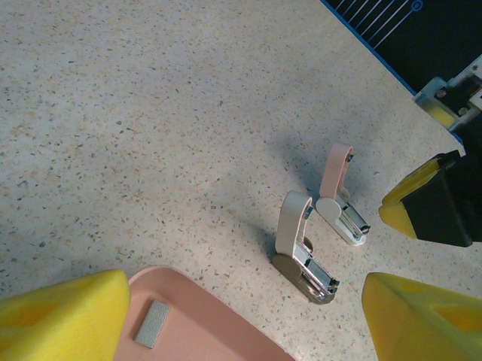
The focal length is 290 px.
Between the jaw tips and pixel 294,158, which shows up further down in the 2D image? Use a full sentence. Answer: The jaw tips are further down in the 2D image.
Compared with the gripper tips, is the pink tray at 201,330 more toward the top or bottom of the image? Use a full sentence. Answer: The pink tray at 201,330 is nearer the bottom of the image than the gripper tips.
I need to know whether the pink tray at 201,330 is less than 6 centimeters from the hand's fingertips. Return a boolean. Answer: false
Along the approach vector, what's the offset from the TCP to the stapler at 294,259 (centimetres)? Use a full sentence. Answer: The fingertips would draw even with the stapler at 294,259 after a forward move of 11.0 centimeters.
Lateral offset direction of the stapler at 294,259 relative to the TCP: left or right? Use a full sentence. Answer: With respect to the fingers, the stapler at 294,259 is located on the right.
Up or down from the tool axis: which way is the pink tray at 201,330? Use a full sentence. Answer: In the end effector's frame, pointing straight at the pink tray at 201,330 requires the gripper to move down.
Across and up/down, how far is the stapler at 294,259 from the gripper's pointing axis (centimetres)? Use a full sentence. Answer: In the gripper's frame, pointing the fingers straight at the stapler at 294,259 calls for a shift of 3.8 centimeters to the right and 8.8 centimeters down.
